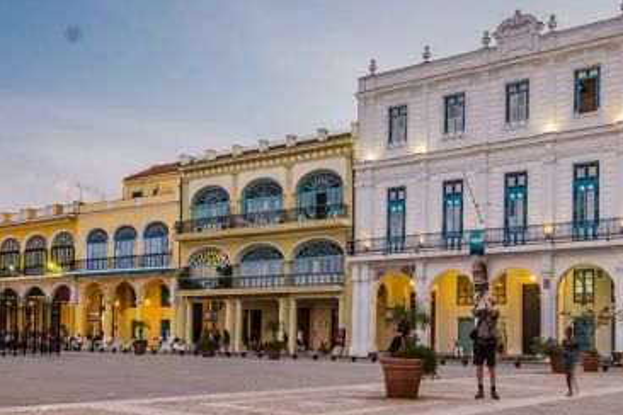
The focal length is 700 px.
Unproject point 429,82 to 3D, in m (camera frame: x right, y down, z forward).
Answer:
(6.38, -6.40, 37.73)

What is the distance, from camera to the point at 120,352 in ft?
134

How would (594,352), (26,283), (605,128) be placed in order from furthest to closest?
(26,283) → (605,128) → (594,352)

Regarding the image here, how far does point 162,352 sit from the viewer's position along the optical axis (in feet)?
137

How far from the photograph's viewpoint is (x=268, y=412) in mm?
10070

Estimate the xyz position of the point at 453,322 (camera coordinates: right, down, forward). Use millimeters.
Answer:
(7464, 6015, 35316)

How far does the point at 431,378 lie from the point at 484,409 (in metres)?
7.27

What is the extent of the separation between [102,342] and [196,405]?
3836 centimetres

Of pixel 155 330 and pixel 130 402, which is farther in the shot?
pixel 155 330

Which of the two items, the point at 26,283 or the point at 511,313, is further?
the point at 26,283

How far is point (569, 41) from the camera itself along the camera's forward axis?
33.2m

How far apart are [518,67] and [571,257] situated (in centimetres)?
1016

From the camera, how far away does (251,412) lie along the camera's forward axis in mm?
10058

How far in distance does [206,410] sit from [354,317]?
88.1ft

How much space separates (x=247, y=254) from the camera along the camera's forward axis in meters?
43.5

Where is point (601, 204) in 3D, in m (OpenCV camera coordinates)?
(13.13, -0.09, 30.63)

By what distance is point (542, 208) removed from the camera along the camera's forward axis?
32248 millimetres

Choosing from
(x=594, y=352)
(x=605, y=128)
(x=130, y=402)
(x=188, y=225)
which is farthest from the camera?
(x=188, y=225)

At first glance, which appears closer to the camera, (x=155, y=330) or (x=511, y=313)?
(x=511, y=313)

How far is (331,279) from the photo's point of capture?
39113 millimetres

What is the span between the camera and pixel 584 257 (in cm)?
3001

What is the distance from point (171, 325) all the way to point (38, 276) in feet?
44.4

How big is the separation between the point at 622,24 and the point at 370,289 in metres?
17.3
